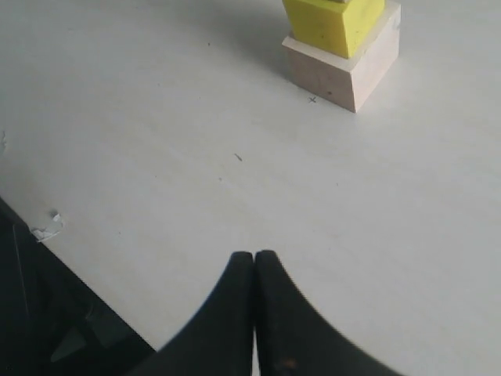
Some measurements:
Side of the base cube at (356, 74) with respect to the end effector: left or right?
Right, I think.
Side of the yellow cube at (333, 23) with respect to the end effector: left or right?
Right, I think.
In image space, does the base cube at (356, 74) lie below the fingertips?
No.
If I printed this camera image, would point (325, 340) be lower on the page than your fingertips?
Yes.
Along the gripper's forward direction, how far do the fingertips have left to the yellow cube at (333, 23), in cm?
24.0 centimetres ahead.
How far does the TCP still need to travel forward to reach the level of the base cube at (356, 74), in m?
That'd be 0.268 metres.
